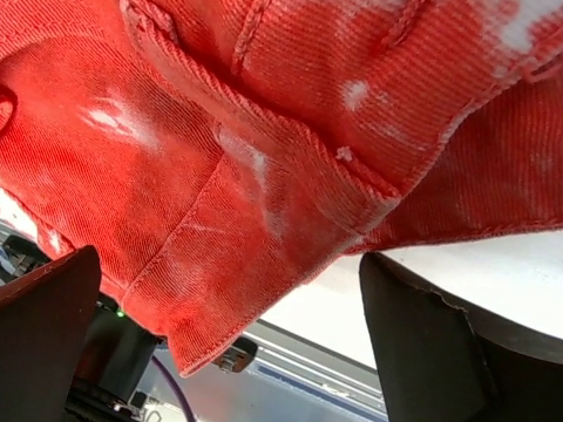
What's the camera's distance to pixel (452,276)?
Roughly 17.6 cm.

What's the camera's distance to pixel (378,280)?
Roughly 13.4 cm.

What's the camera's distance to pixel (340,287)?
Roughly 21.5 cm.

